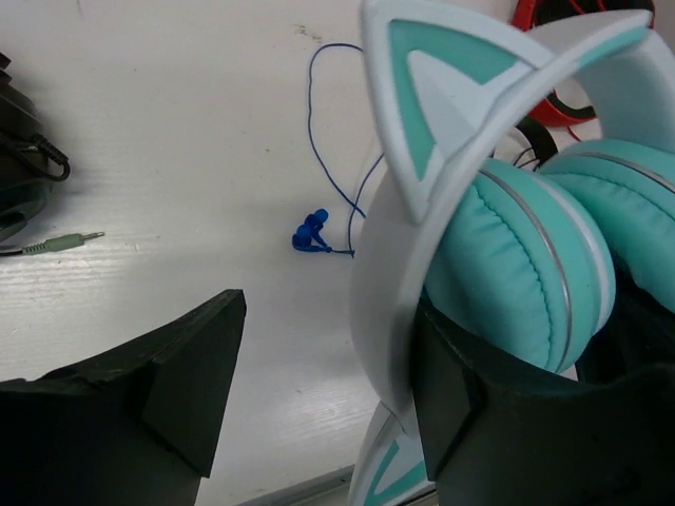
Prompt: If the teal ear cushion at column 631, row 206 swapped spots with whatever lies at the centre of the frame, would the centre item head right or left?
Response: Right

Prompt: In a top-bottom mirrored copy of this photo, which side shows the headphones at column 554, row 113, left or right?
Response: Right

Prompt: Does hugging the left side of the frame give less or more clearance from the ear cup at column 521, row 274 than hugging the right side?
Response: More

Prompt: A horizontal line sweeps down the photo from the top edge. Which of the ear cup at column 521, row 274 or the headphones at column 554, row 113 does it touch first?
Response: The headphones

